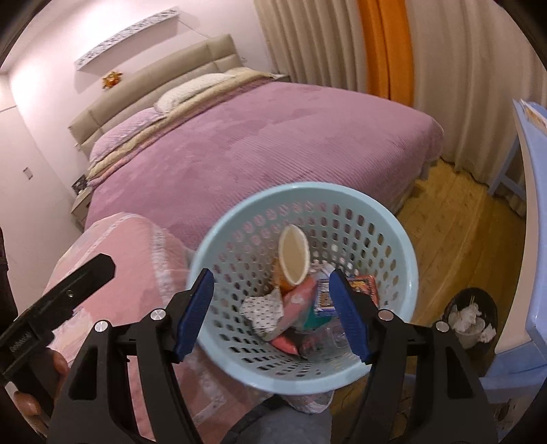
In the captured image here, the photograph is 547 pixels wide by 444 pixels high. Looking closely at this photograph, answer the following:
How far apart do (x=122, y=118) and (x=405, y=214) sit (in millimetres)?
2382

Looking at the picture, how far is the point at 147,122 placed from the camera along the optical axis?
4.065ft

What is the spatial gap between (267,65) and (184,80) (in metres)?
1.078

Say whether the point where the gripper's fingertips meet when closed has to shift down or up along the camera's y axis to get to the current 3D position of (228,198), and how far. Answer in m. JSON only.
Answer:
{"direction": "up", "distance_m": 0.106}

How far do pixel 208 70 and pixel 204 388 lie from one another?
235.6 centimetres

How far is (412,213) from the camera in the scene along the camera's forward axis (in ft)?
3.233

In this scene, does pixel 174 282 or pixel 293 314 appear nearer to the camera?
pixel 174 282

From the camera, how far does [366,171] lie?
1.851 ft

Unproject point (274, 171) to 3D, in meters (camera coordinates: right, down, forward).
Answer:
(0.003, -0.154, 0.633)

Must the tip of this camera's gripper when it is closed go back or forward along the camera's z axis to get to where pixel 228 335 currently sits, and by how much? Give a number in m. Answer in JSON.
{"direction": "forward", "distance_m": 0.104}

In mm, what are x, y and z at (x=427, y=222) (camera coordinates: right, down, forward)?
(841, 1, 922)

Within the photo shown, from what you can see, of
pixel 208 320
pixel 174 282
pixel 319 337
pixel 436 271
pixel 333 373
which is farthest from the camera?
pixel 436 271

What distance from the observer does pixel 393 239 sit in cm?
21.5

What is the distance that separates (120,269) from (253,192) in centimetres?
41.4

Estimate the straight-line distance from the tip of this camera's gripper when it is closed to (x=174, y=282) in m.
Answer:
0.181

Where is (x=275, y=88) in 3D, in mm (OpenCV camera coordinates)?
(18, -990, 1330)

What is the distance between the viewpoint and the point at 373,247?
0.267 meters

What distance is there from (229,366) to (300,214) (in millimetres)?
241

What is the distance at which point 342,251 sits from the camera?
0.352m

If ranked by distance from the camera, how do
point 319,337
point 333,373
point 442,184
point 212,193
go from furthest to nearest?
1. point 442,184
2. point 212,193
3. point 319,337
4. point 333,373

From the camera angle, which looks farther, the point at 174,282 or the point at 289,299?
the point at 289,299

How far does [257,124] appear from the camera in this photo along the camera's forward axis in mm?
917

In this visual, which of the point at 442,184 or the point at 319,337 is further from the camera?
the point at 442,184

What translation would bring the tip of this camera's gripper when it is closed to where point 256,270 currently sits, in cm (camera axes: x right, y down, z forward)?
(-3.1, 5.0, 24.5)

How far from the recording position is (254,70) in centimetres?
149.7

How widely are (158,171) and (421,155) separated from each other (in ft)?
4.033

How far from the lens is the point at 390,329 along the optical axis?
0.068 metres
